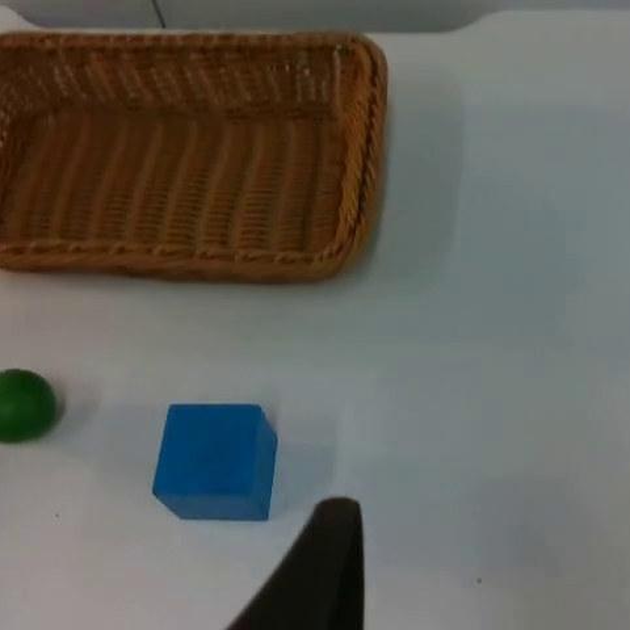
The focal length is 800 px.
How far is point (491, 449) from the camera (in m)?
0.448
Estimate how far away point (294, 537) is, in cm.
43.2
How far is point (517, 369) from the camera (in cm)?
47.1
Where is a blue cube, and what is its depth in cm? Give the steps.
Position in the image: (215, 461)
Edges: (157, 459), (274, 463)
Apparent span = √((274 - 157)² + (463 - 459)²) = 117 px
True span ≈ 6.3 cm
Distance from the camera = focal length · true span / apparent span = 800 · 6.3 / 117 = 43.1 cm
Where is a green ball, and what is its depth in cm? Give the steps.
Position in the image: (13, 406)
Edges: (20, 369), (20, 442)
Apparent span = 442 - 369 = 73 px
True span ≈ 4.1 cm
Distance from the camera = focal length · true span / apparent span = 800 · 4.1 / 73 = 44.9 cm
